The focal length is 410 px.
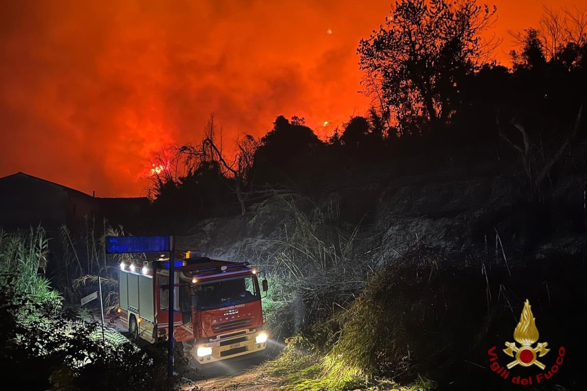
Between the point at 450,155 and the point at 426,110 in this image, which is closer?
the point at 450,155

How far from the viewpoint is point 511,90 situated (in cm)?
1762

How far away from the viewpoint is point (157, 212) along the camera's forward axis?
31.2m

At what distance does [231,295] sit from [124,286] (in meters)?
4.62

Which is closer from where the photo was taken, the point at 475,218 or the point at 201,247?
the point at 475,218

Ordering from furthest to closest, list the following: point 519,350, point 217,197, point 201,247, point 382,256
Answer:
point 217,197, point 201,247, point 382,256, point 519,350

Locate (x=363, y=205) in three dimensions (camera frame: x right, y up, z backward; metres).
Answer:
(3.21, -0.44, -18.69)

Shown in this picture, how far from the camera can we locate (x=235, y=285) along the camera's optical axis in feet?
30.8

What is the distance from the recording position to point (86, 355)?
511 centimetres

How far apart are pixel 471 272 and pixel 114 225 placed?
30133 millimetres

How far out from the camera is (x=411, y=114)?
2294cm

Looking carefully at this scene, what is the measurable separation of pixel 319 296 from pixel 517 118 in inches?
334

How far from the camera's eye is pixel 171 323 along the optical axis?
5.12 metres

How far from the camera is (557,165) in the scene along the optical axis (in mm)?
12688

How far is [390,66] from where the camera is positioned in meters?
22.8

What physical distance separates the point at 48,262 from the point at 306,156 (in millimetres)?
14724

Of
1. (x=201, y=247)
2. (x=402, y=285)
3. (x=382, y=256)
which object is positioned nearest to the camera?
(x=402, y=285)

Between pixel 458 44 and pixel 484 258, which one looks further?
pixel 458 44

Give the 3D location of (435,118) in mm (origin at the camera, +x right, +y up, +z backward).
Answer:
(7568, 4143, -21688)

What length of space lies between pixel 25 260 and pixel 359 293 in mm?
9139

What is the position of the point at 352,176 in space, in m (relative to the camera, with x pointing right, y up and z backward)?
(3.30, 1.07, -22.53)

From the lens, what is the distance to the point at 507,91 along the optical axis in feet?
58.5

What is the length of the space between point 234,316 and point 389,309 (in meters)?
3.69
